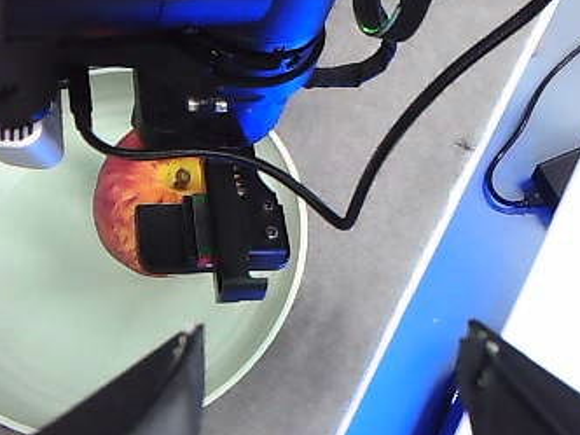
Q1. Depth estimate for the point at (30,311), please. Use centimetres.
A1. 42.1

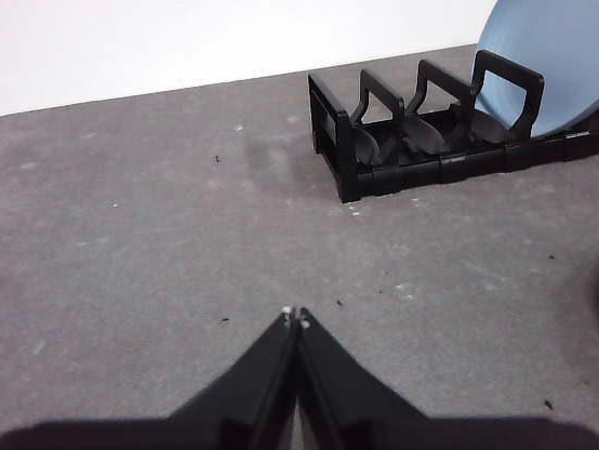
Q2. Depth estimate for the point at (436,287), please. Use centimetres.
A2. 32.0

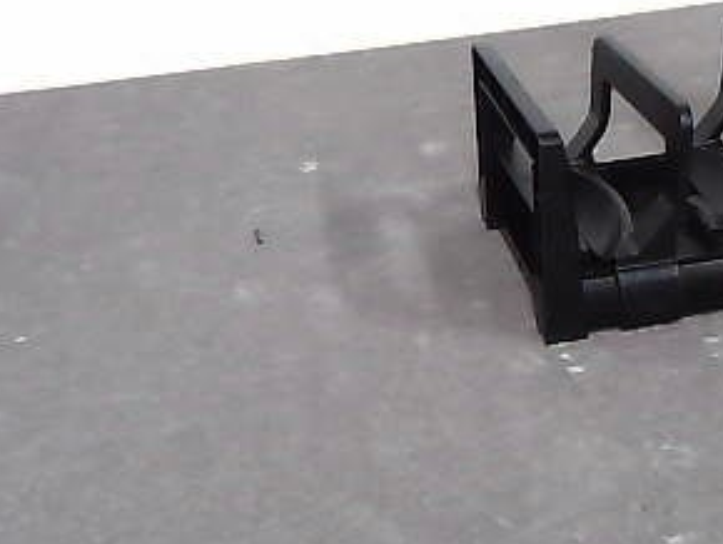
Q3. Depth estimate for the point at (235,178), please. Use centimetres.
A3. 59.3

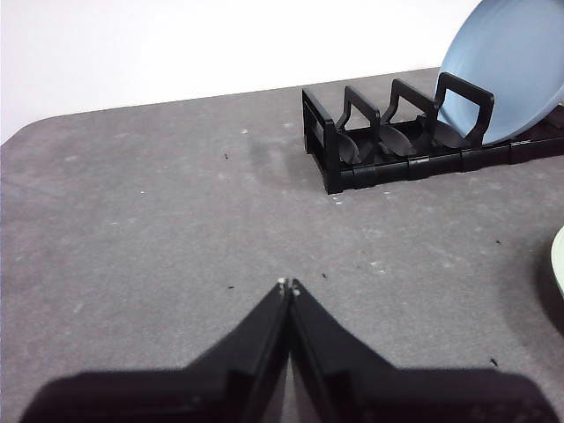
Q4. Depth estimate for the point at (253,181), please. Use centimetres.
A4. 45.4

